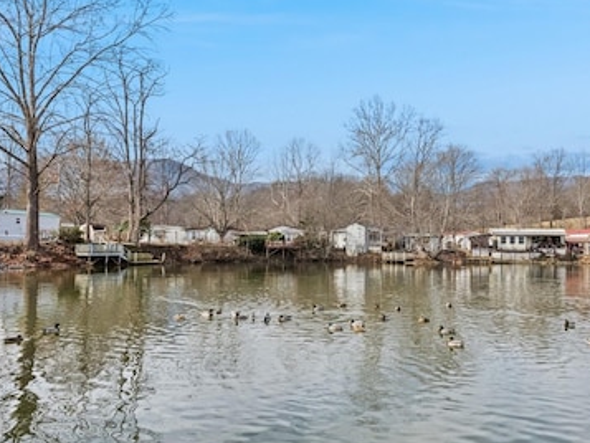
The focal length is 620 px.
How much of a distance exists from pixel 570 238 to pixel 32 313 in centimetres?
6932

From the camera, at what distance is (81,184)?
64.6 metres

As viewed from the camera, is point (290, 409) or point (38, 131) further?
point (38, 131)

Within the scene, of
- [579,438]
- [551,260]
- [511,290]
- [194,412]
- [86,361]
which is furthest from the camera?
[551,260]

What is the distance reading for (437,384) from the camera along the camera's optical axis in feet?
36.5

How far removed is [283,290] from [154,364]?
19.3 meters

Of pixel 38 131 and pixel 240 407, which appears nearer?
pixel 240 407

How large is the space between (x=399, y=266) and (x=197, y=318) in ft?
137

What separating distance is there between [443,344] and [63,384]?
28.1ft

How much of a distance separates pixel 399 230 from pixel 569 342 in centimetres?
6061

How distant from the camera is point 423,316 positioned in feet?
67.6

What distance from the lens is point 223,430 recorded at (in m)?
8.67

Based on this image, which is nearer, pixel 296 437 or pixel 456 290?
pixel 296 437

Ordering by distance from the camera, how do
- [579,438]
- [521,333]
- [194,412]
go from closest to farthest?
1. [579,438]
2. [194,412]
3. [521,333]

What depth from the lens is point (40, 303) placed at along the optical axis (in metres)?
23.3

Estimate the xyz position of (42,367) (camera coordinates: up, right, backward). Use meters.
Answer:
(-2.82, -4.79, -12.63)

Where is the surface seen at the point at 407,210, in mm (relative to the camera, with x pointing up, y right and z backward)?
(1211, 13052, -71074)

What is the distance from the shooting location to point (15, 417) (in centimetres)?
934

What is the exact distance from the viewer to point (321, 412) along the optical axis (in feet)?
31.1

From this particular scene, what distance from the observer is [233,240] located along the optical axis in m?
69.1

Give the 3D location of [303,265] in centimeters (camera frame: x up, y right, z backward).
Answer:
(-421, 89, -5954)

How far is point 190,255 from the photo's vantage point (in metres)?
55.8

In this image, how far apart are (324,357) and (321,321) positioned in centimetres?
605
